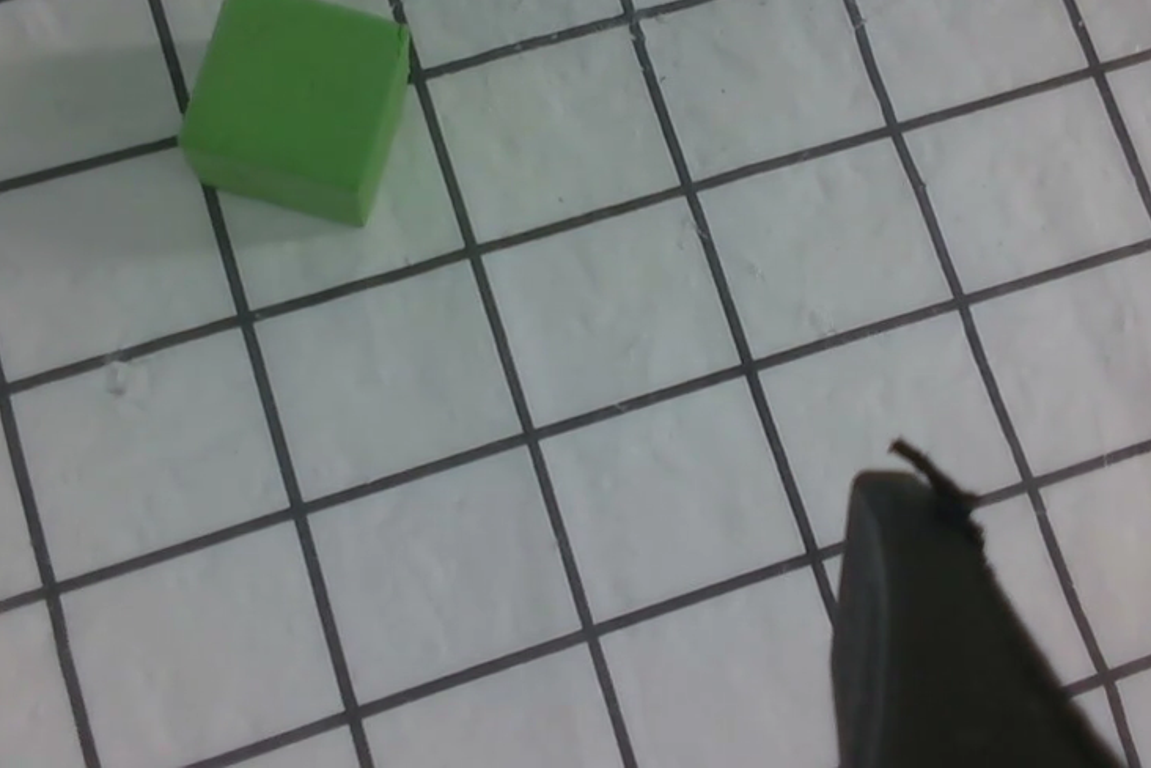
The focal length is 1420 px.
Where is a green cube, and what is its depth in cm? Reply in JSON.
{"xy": [296, 98], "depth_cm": 26.2}
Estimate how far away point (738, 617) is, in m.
0.285
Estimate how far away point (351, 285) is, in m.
0.291
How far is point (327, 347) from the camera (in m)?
0.288
